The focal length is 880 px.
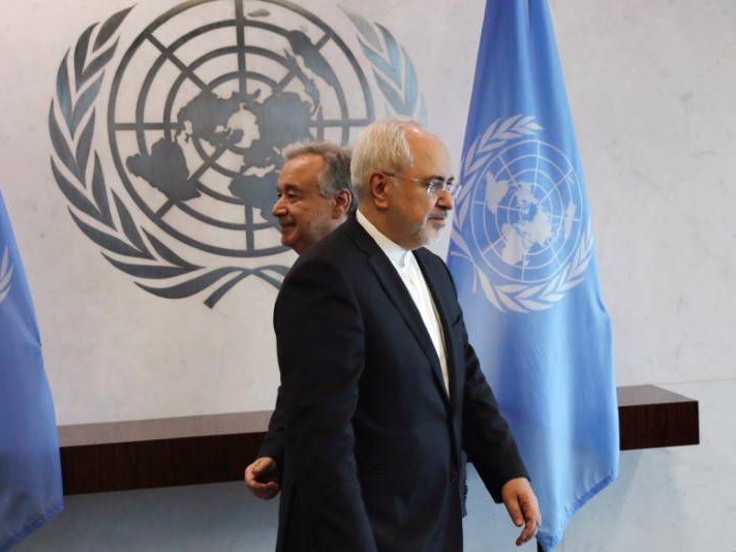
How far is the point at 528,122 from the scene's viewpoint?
2.73 meters

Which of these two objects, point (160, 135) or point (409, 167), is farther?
point (160, 135)

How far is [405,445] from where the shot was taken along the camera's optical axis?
67.1 inches

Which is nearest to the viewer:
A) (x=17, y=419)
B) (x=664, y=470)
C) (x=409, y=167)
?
(x=409, y=167)

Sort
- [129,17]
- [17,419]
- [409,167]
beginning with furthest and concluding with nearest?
[129,17] > [17,419] > [409,167]

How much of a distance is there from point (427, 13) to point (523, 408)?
141cm

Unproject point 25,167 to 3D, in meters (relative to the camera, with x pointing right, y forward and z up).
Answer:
(-1.12, 2.86, 0.35)

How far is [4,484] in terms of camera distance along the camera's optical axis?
2438 millimetres

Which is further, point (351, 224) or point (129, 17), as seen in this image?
point (129, 17)

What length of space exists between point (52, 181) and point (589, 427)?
1915mm

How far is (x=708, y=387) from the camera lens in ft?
11.2

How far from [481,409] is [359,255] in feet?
1.62

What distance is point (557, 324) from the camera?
276 centimetres

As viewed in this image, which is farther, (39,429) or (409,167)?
(39,429)

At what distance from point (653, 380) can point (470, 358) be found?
1.59m

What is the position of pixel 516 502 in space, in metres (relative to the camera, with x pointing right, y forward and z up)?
(0.31, 1.85, -0.48)

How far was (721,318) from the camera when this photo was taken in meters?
3.39

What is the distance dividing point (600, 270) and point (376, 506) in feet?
6.11

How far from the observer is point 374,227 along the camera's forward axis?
181cm

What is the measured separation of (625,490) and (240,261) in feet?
5.68

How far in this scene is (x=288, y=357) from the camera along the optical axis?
65.1 inches

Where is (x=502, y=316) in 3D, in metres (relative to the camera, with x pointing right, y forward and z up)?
(0.42, 2.75, -0.13)

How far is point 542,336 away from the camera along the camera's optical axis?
2.74 metres
